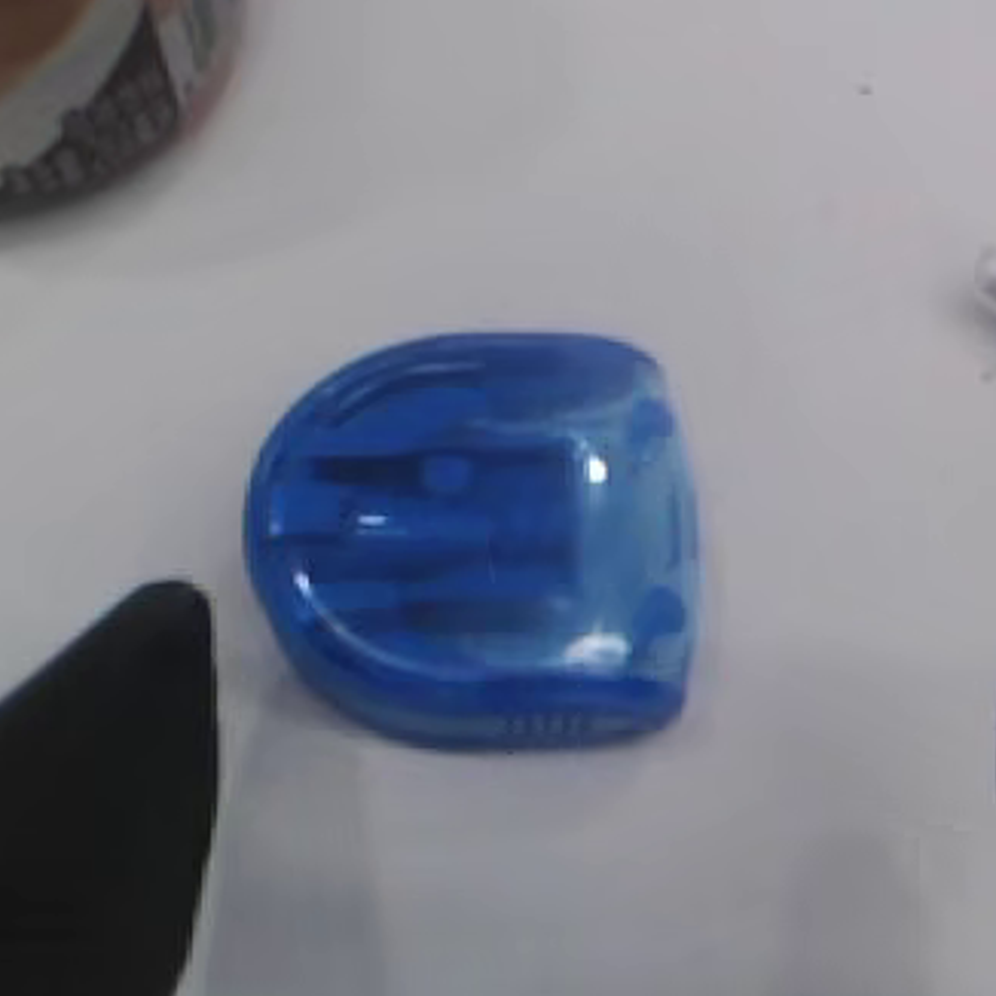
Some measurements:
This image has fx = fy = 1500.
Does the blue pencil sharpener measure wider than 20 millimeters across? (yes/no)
Yes.
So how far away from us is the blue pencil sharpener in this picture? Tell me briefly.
Depth: 134 millimeters.
